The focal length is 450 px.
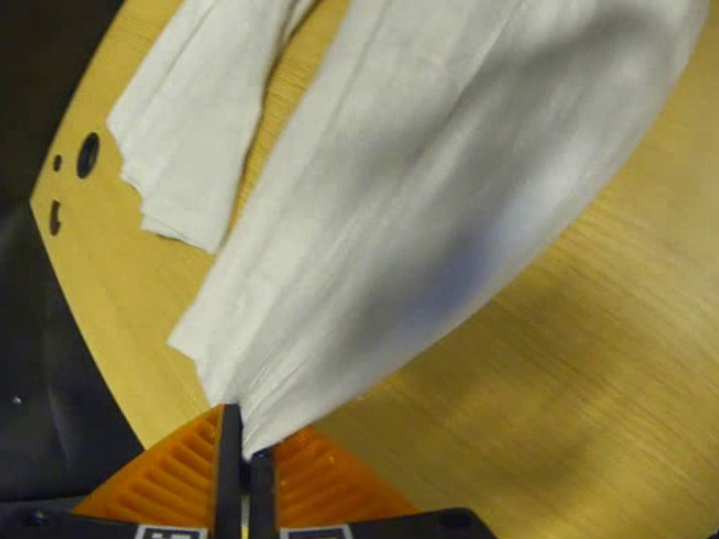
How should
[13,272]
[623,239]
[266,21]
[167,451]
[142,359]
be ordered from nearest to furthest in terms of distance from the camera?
[167,451]
[623,239]
[266,21]
[142,359]
[13,272]

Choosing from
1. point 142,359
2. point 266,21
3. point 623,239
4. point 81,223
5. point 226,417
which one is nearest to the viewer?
point 226,417

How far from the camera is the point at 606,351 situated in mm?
149

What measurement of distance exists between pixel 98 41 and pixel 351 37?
0.391m

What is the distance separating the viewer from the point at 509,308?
168mm

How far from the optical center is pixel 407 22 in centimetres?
17.9

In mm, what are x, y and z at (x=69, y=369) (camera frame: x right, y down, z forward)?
(-393, 176, 507)

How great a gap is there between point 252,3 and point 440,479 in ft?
1.060

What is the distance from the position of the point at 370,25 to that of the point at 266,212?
123 mm

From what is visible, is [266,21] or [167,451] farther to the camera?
[266,21]

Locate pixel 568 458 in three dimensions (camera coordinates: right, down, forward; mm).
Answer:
(90, 88, 150)

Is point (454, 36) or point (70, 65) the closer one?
point (454, 36)

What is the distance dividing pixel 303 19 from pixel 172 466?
0.266 metres

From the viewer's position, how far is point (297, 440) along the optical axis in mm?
120

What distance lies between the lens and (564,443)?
0.152m

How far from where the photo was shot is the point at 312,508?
86 millimetres

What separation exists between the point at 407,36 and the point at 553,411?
0.194 metres

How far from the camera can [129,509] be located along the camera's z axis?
74 millimetres

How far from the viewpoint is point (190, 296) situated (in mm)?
259

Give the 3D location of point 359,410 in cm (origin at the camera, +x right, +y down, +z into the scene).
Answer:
(0.3, 7.3, 19.4)

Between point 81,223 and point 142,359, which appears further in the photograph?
point 81,223

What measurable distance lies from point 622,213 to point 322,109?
14.9 cm

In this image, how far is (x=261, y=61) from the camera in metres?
0.228
